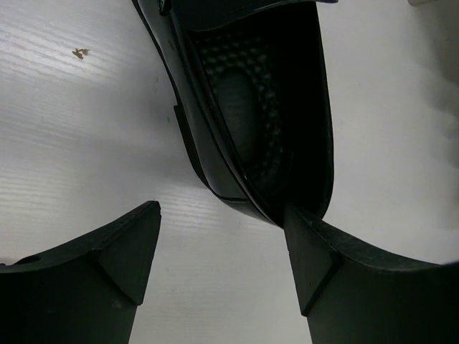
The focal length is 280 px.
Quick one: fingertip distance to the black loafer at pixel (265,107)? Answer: Approximately 0.085 meters
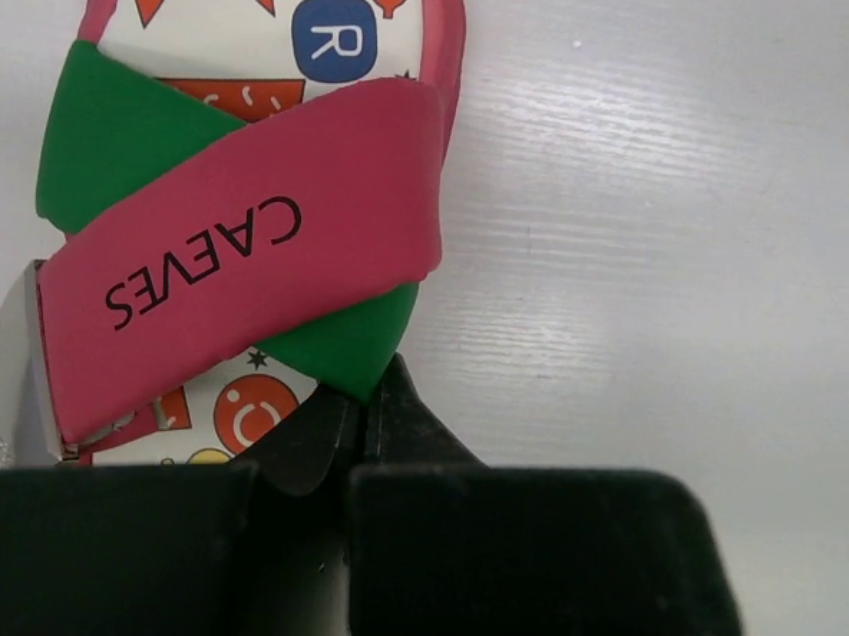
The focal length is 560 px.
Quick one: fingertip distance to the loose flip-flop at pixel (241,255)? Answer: Approximately 0.050 meters
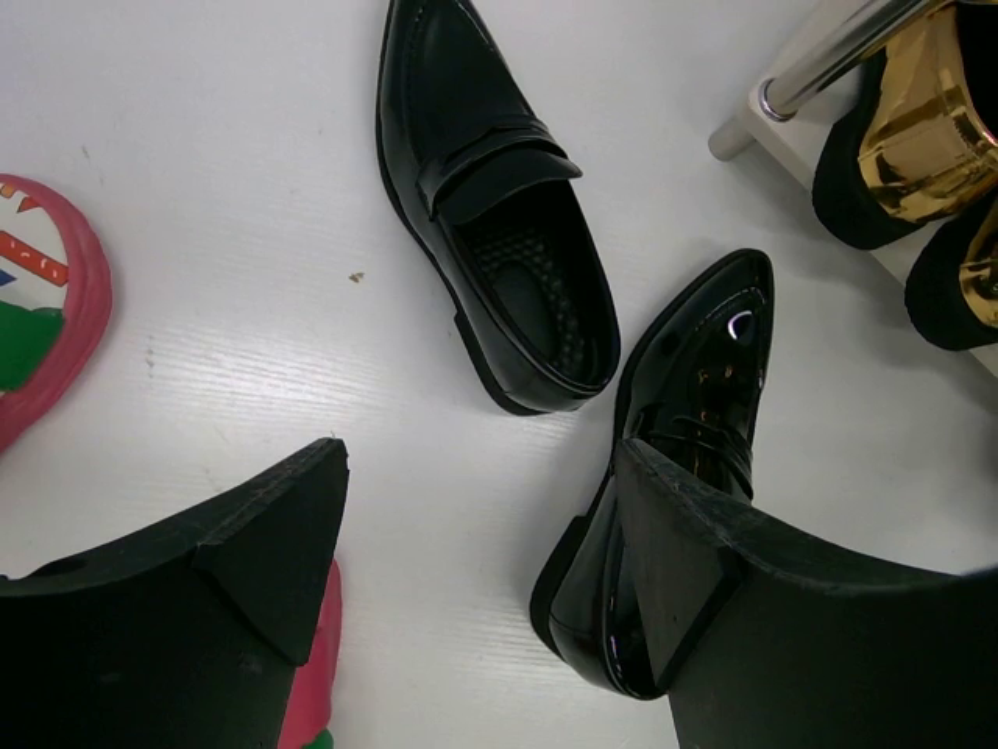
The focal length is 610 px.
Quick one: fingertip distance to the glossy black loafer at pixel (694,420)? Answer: Approximately 0.249 meters
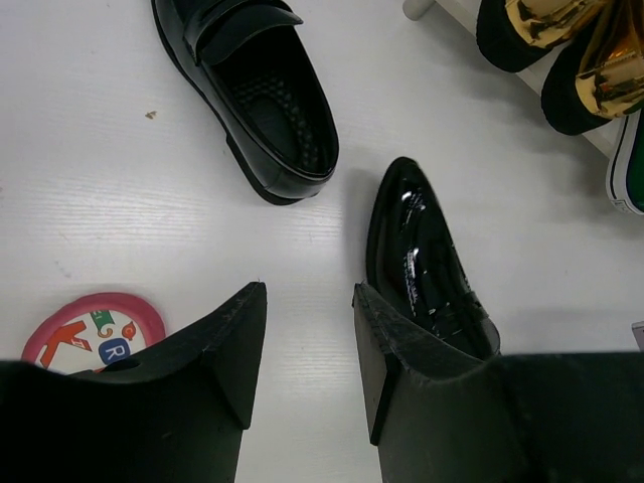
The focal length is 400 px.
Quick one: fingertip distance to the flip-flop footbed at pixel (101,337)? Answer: Approximately 0.240 meters
